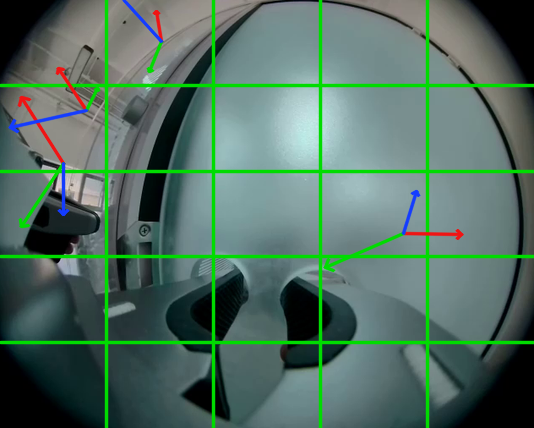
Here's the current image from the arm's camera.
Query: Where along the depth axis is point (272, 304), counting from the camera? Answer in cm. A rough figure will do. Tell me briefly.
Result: 11 centimeters.
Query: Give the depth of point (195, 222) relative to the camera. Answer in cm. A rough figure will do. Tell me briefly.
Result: 11 centimeters from the camera.
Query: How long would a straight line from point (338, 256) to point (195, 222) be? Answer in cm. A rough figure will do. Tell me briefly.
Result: Estimated: 14 centimeters.
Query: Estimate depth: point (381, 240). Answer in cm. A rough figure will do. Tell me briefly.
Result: Depth: 9 centimeters.
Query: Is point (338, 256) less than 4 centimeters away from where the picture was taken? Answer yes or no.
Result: no
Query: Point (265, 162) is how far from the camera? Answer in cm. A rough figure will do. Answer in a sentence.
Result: It's roughly 11 centimeters from the lens.
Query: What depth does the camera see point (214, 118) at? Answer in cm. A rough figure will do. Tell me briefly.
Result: Maybe 11 centimeters.
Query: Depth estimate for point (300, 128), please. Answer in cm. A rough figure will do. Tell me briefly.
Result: Around 10 centimeters.
